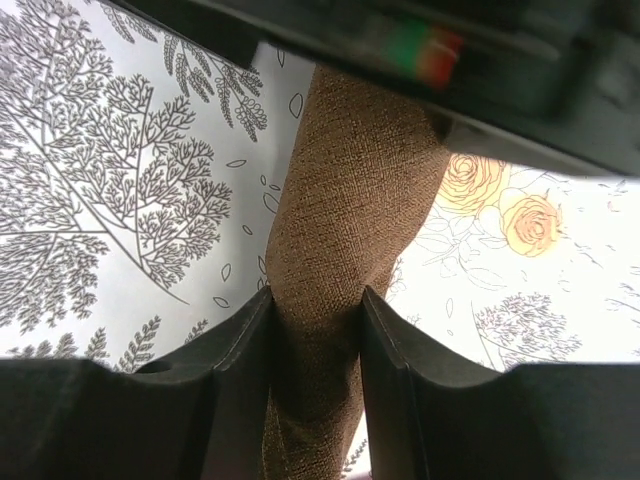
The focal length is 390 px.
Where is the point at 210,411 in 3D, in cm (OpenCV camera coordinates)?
(-1.6, 2.4, 5.7)

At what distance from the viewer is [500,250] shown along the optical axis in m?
0.17

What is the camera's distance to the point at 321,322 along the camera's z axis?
0.13 meters

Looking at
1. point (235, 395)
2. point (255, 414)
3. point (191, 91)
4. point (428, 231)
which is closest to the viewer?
point (235, 395)

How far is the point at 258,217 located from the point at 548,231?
12.7cm

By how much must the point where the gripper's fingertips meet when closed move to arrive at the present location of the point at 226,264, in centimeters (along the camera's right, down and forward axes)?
(-3.5, -1.1, 0.3)

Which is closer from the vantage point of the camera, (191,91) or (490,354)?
(191,91)

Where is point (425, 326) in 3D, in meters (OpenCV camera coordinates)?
(0.045, 0.035, 0.169)

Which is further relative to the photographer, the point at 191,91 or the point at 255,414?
the point at 191,91

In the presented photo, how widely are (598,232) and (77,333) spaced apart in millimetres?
224

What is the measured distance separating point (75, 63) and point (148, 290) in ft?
0.28

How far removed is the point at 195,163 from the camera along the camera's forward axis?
0.478ft

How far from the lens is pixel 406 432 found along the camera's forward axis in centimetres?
6.1

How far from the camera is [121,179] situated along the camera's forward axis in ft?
0.47

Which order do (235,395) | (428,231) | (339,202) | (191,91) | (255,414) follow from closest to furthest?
(235,395), (255,414), (339,202), (191,91), (428,231)

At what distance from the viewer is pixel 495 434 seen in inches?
1.48

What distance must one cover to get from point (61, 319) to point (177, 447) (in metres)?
0.12

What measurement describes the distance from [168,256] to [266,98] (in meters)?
0.07

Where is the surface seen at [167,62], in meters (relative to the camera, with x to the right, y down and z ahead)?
(-0.055, -0.065, 0.140)

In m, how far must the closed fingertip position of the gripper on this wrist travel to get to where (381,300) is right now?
0.03

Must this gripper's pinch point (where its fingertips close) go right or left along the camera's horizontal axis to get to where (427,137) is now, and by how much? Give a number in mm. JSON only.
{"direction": "right", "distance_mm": 34}

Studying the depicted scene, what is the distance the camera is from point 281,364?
13.2 cm

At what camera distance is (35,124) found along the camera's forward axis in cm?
13.6

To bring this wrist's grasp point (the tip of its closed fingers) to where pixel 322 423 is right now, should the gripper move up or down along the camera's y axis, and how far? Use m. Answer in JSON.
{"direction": "down", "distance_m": 0.043}

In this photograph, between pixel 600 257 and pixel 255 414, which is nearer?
pixel 255 414

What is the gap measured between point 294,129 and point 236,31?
3.9 cm

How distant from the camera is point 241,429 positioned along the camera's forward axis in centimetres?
7.8
